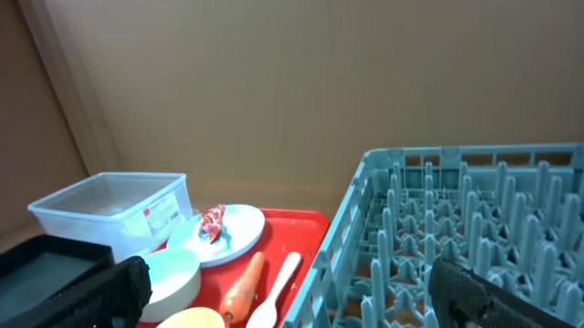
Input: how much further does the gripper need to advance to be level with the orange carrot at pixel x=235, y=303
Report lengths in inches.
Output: 7.3
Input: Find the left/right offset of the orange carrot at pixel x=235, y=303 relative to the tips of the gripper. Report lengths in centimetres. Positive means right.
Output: -6.7
